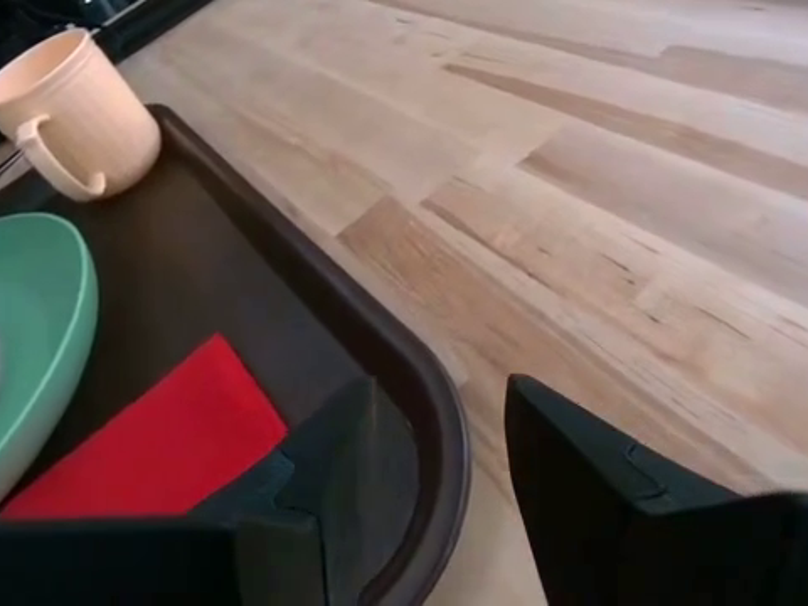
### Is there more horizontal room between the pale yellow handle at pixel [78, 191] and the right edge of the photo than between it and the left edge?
Yes.

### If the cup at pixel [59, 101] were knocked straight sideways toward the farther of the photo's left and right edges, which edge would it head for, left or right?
Right.

